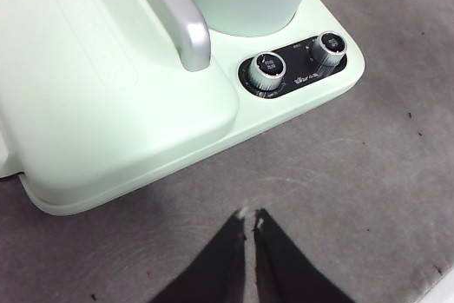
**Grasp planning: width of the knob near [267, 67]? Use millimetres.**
32 mm

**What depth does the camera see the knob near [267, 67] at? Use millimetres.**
367 mm

